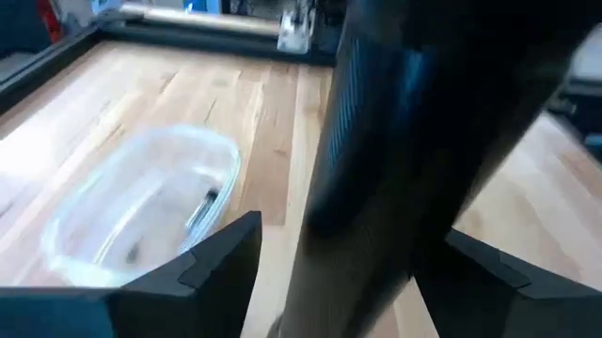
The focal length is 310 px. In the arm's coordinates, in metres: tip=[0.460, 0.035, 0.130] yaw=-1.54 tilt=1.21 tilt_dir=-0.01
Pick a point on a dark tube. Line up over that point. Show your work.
Dark tube: at (452, 66)
Going straight down, the gripper lands: below the image
Gap right in the image ≈ 0.007 m
Gap up in the image ≈ -0.023 m, after correcting for the viewing angle (in raw pixels, the point is above the landing spot)
Image right, in the arm's axes = (cos(yaw), sin(yaw)) = (cos(-1.54), sin(-1.54)) = (0.031, -1.000)
Image up, in the arm's axes = (-sin(yaw), cos(yaw)) = (1.000, 0.031)
Move = gap right * image right + gap up * image up = 0.007 * (0.031, -1.000) + (-0.023) * (1.000, 0.031) = (-0.023, -0.008) m
New position = tip + move = (0.460, 0.035) + (-0.023, -0.008) = (0.437, 0.027) m
Length of the move = sqrt((-0.023)^2 + (-0.008)^2) = 0.024 m
Lined up already (within 0.02 m)? 0.024 >= 0.02, so no
